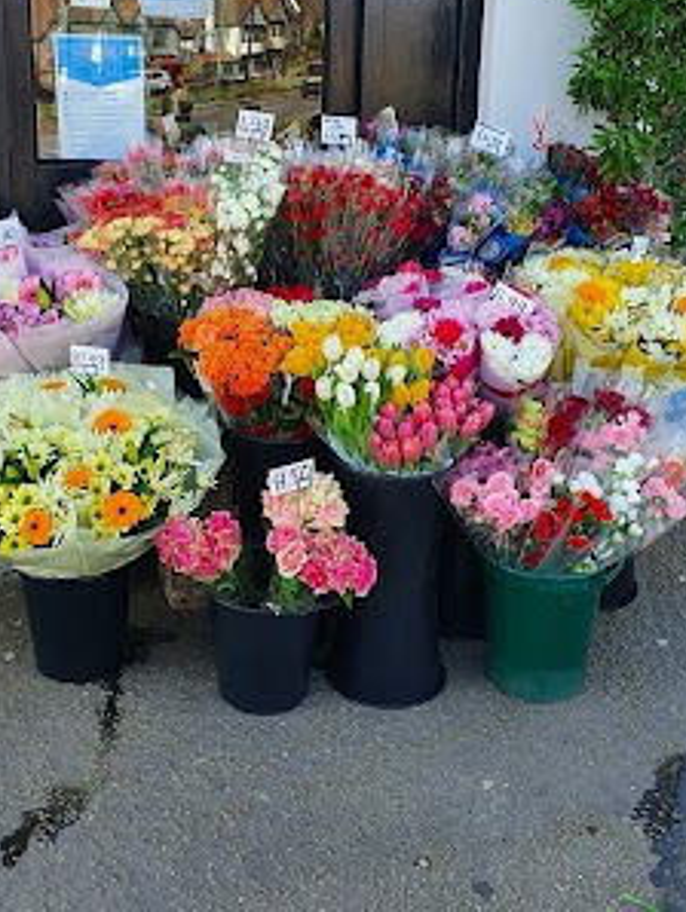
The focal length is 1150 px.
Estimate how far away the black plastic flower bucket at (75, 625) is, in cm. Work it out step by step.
Edge pixels: (79, 578), (79, 684)
True span ≈ 27.5 cm
Apparent span = 684 − 578 = 106 px
Distance from the camera = focal length × true span ÷ apparent span = 1150 × 27.5 ÷ 106 = 298.3 cm
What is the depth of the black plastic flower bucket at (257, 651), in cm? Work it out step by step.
Edge pixels: (264, 608), (264, 716)
True span ≈ 26.8 cm
Apparent span = 716 − 608 = 108 px
Distance from the camera = focal length × true span ÷ apparent span = 1150 × 26.8 ÷ 108 = 285.4 cm
